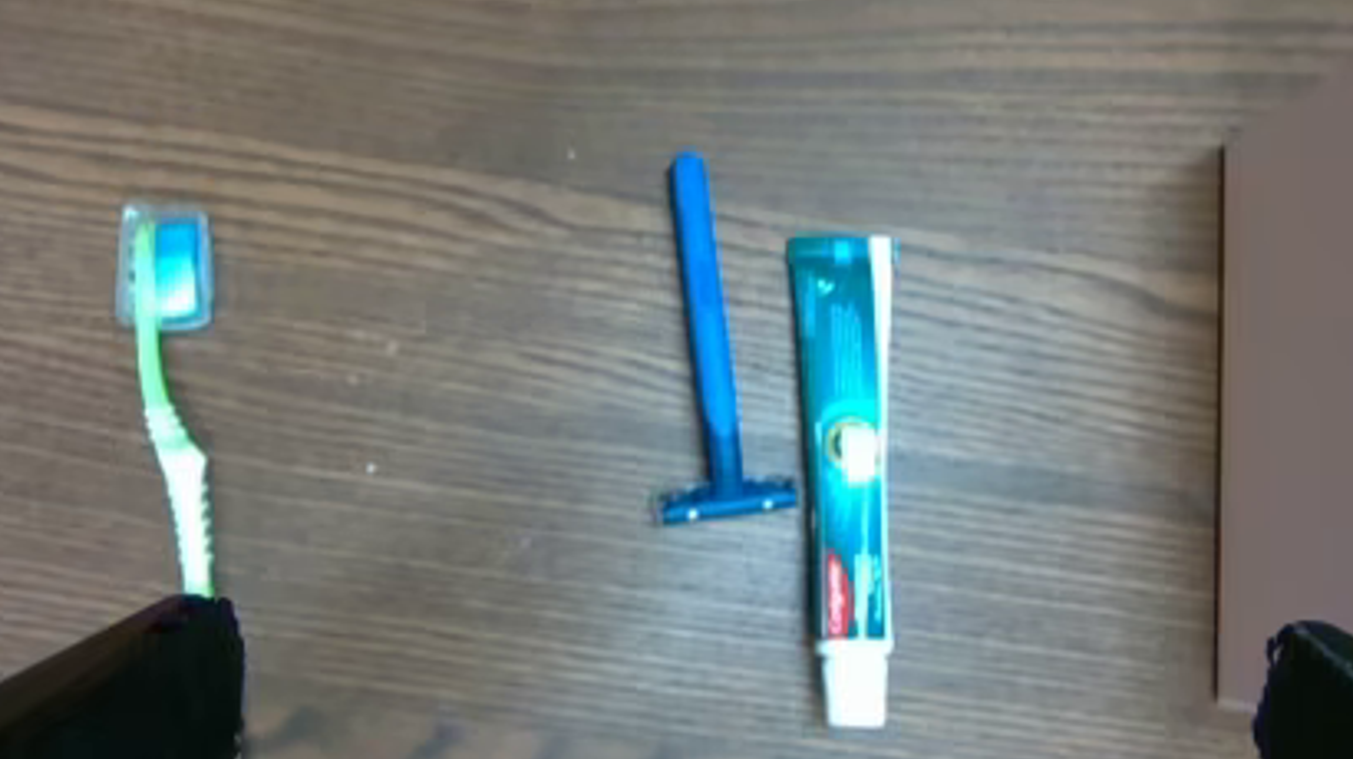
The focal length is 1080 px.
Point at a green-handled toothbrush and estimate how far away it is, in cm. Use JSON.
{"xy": [183, 460], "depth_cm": 29.7}
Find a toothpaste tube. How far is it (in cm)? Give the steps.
Pixel: (843, 265)
Edge pixels: (843, 239), (843, 727)
Size in pixels = 727 − 239 = 488 px
Real size ≈ 14.3 cm
Distance from the camera = focal length × real size / size in pixels = 1080 × 14.3 / 488 = 31.6 cm
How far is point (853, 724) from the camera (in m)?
0.29
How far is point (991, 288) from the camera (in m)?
0.35
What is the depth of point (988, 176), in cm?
35.9
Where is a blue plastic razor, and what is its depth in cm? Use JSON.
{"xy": [730, 493], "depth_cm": 31.1}
